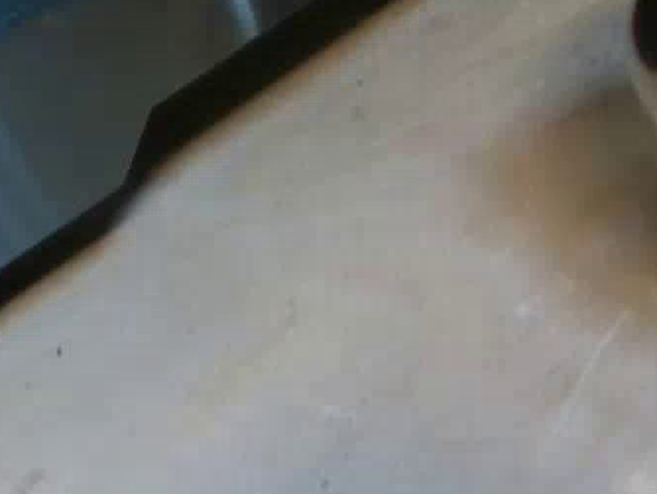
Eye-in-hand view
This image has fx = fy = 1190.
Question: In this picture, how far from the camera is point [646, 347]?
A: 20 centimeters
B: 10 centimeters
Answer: A

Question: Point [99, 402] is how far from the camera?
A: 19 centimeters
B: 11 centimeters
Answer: A

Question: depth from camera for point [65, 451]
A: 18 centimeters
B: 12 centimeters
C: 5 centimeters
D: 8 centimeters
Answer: A

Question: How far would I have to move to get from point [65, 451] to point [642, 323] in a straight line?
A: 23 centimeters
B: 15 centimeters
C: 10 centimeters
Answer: C

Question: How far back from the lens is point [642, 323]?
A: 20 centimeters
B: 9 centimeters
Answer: A

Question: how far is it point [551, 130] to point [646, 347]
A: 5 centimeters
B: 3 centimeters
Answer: A

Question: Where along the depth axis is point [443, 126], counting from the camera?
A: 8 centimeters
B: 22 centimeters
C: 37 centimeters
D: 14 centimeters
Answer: B

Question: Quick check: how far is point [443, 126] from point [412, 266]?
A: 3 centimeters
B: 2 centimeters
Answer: A

